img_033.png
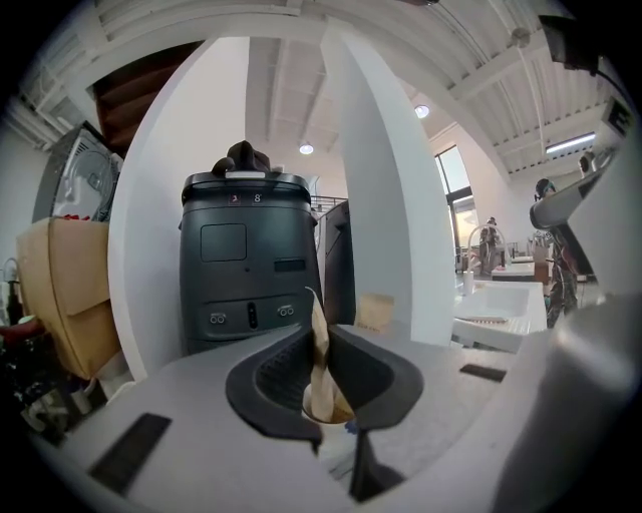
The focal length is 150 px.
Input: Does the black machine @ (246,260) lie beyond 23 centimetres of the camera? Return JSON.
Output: {"answer": true}
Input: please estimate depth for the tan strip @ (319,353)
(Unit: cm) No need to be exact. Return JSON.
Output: {"answer_cm": 10}
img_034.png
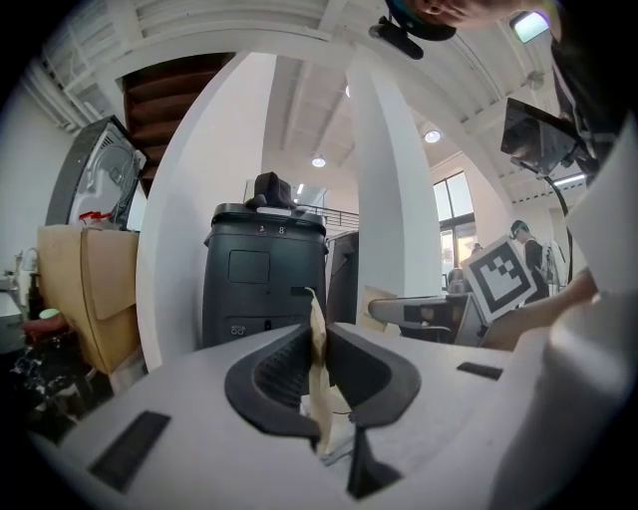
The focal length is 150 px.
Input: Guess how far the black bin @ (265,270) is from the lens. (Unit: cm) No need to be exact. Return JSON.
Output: {"answer_cm": 55}
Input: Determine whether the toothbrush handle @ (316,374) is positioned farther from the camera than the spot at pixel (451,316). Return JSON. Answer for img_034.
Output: {"answer": false}
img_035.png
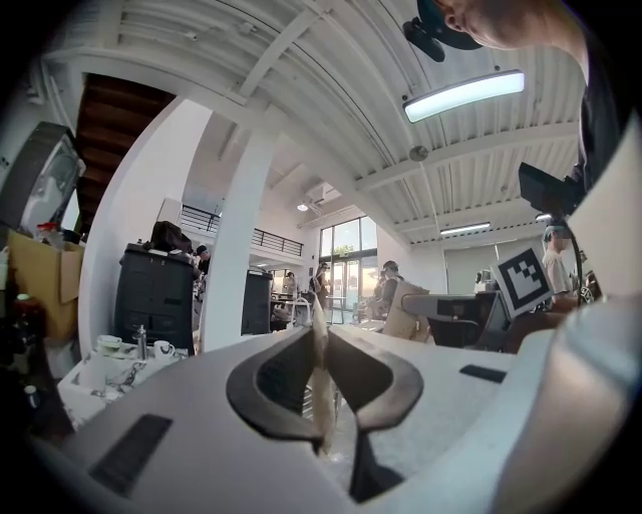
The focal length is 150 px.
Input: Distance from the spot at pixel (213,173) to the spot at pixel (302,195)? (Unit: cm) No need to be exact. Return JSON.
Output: {"answer_cm": 394}
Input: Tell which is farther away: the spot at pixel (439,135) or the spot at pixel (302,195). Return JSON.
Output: {"answer": "spot at pixel (302,195)"}
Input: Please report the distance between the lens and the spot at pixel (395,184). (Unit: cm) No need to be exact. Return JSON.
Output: {"answer_cm": 213}
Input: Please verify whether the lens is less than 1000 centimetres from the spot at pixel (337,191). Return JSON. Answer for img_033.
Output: {"answer": true}
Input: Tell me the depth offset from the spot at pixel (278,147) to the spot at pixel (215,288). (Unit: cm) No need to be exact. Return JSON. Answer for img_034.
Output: {"answer_cm": -465}
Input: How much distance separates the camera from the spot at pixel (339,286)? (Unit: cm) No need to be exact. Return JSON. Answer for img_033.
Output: {"answer_cm": 85}
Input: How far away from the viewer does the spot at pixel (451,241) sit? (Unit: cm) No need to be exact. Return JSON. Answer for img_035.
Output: {"answer_cm": 373}
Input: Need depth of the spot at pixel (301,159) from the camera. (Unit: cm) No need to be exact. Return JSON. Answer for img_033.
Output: {"answer_cm": 543}
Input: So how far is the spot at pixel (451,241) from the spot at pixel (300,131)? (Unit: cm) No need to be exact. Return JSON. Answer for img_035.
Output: {"answer_cm": 485}
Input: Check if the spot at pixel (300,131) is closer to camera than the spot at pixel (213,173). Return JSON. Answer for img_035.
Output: {"answer": true}
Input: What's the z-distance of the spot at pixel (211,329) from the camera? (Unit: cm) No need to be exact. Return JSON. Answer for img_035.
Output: {"answer_cm": 66}
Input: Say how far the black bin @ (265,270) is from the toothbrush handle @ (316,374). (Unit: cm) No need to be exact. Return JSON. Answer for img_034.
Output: {"answer_cm": 50}
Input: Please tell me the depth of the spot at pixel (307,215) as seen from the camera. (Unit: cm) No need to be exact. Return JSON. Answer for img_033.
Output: {"answer_cm": 60}
